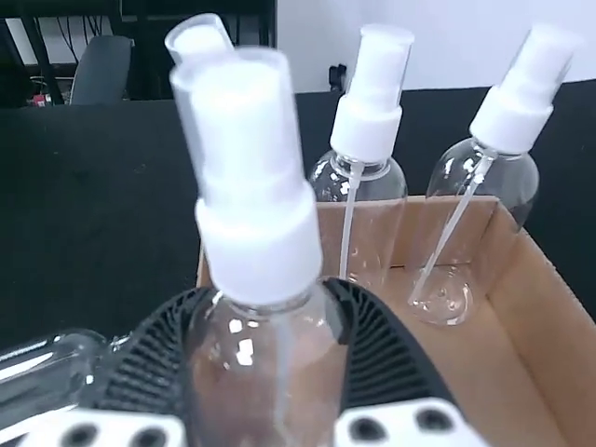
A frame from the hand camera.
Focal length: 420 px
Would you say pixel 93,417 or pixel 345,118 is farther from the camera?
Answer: Pixel 345,118.
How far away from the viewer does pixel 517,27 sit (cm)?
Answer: 67 centimeters.
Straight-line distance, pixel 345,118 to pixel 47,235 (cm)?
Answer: 20 centimeters.
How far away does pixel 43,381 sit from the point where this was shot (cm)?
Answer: 19 centimeters.
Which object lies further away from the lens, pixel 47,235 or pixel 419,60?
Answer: Pixel 419,60.
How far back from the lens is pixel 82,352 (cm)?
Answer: 20 centimeters.
